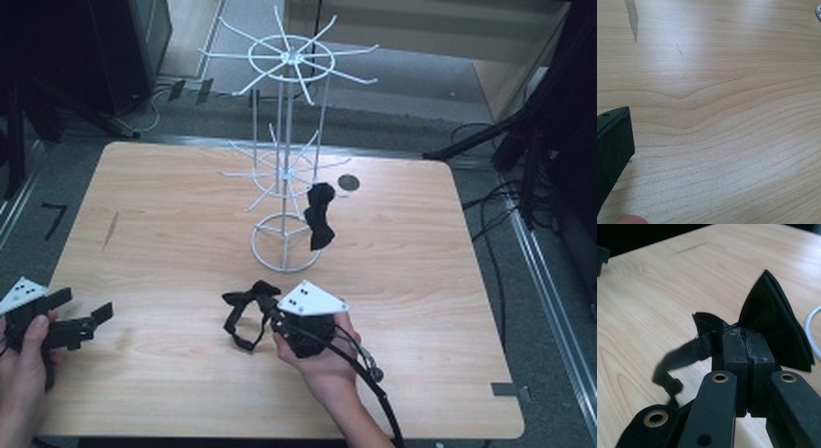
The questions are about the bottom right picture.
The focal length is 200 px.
distance from pixel <716, 285> to pixel <746, 280>? Give it in centimetres. Roughly is fine. Number only. -> 5
At what distance from the camera does pixel <665, 433> appear? Give it in centimetres. Roughly is fine. Number only. -> 5
Depth of pixel <670, 290> from the viewer? Give it in centimetres. Roughly is fine. Number only. -> 30
how far is it pixel <670, 290> to pixel <665, 433>
Give it in centimetres. Roughly is fine. Number only. -> 27
Would you say pixel <804, 392> is behind pixel <693, 295>, depth-wise, from the camera's view? -> no
Need depth of pixel <746, 280> from the camera. Give it in centimetres. Roughly is fine. Number only. -> 31
